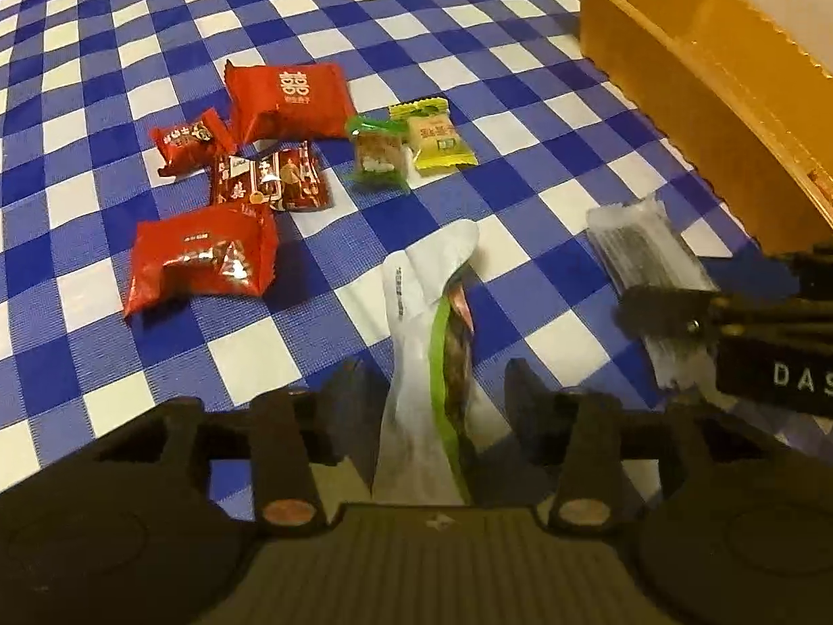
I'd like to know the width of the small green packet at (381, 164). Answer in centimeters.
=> 2.2
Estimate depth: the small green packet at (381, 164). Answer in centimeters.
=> 21.5
